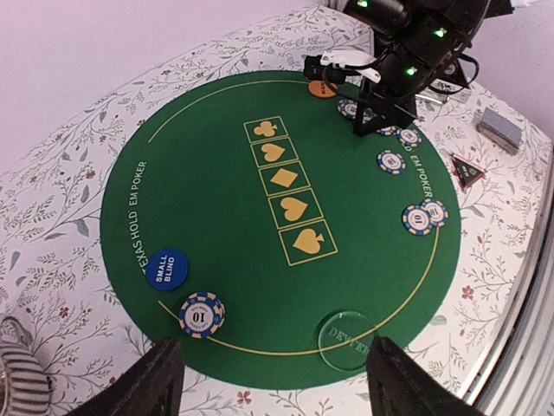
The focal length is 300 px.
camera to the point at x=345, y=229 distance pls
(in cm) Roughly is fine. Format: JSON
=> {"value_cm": 33}
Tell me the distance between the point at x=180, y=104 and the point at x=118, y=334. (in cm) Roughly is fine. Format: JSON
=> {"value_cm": 35}
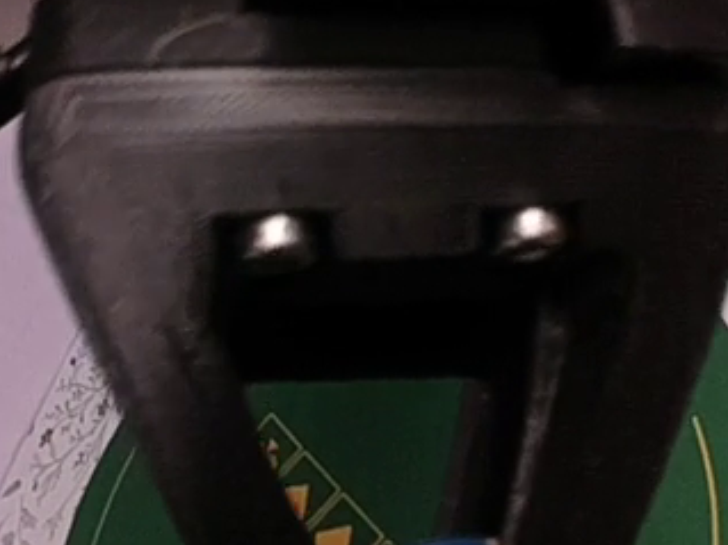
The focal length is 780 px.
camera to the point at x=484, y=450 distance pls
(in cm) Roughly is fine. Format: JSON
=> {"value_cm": 9}
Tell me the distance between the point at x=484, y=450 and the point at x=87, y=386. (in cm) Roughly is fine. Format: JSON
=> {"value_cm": 61}
